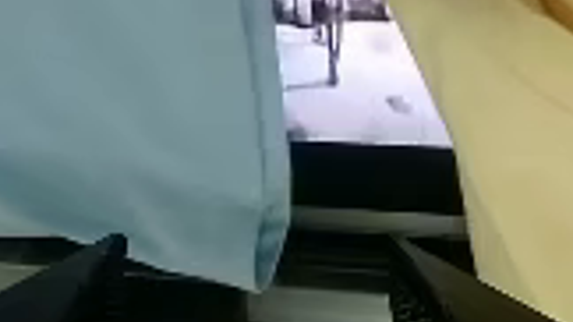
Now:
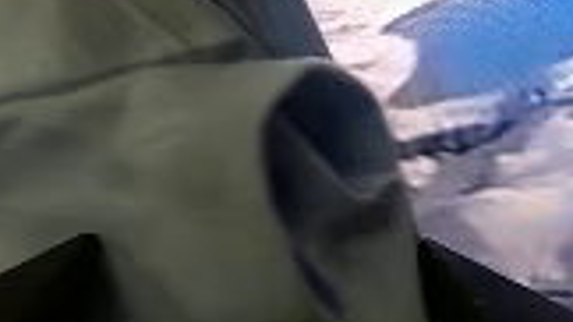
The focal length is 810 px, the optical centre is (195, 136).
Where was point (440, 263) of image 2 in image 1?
on the gripper
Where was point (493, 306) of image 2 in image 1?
on the gripper
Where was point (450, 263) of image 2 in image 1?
on the gripper
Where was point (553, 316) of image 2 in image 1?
on the gripper
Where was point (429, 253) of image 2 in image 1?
on the gripper
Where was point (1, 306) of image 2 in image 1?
on the gripper
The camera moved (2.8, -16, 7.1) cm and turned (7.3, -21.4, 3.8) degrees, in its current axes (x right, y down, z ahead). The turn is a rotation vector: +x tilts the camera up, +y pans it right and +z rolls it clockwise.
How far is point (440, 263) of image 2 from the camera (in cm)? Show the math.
In image 1: it moves with the camera, so can't triangulate
Depth ~ 15.0 cm
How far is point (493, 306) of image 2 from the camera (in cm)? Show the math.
In image 1: it moves with the camera, so can't triangulate
Depth ~ 12.9 cm
